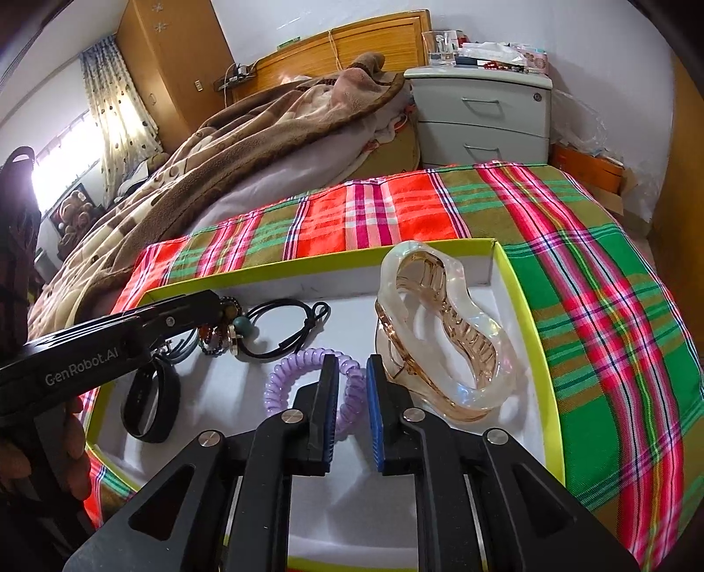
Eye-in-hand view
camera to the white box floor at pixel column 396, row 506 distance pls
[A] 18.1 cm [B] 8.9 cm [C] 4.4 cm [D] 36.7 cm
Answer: [B]
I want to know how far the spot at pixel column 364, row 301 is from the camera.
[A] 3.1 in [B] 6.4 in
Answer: [B]
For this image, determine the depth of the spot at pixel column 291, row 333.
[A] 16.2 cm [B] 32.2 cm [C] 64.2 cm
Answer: [A]
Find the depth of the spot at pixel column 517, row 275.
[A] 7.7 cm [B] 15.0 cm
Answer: [B]
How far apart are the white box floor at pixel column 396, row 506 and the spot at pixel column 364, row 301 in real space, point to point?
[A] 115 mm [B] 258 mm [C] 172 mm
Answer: [A]
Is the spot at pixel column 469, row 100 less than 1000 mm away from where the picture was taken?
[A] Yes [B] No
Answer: [A]
